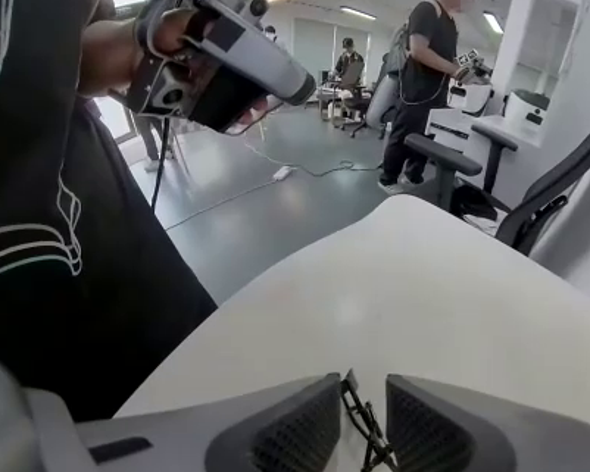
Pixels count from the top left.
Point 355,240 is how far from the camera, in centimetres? 20.5
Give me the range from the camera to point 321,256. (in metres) 0.193
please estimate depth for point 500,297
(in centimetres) 12.9
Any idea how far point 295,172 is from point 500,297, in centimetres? 222.1
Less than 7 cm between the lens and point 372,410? Nope
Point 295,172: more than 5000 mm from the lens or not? Nope
